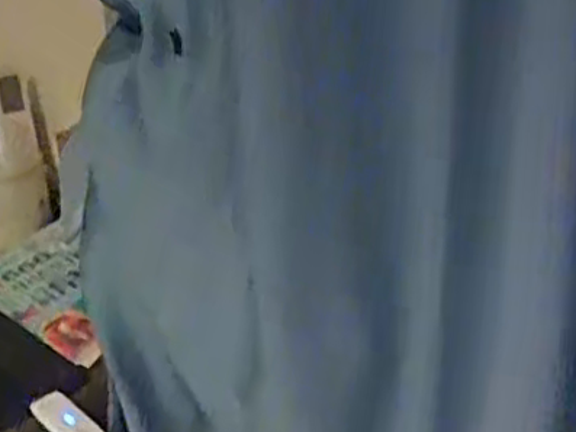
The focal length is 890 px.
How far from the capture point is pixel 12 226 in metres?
1.02

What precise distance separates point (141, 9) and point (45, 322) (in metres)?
0.34

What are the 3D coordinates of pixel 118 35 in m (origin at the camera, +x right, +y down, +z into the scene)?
(-0.154, -0.163, 0.793)

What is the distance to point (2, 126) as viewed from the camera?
3.213 ft

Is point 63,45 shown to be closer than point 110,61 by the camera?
No

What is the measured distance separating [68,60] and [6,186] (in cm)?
16.0

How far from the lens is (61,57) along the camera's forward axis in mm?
1001

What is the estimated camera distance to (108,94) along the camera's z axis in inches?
31.35

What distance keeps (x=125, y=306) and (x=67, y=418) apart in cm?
11.6

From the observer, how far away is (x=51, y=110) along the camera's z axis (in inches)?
41.96

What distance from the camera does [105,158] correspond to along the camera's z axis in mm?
803

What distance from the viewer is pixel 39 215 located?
3.334 feet

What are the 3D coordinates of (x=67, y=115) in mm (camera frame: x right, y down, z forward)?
(-265, -121, 1054)

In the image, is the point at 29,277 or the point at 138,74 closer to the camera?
the point at 138,74

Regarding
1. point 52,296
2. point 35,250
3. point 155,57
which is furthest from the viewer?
point 35,250

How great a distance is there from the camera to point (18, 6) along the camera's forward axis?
99.5 cm

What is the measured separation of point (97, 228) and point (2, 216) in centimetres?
24.6

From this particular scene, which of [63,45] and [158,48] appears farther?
[63,45]

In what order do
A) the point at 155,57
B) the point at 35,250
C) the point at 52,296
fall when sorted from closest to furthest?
1. the point at 155,57
2. the point at 52,296
3. the point at 35,250

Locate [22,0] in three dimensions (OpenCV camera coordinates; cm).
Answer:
(-30.0, -24.3, 98.6)

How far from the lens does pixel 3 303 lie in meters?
0.95

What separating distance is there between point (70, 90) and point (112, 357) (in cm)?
34.5

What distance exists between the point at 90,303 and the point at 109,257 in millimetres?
61
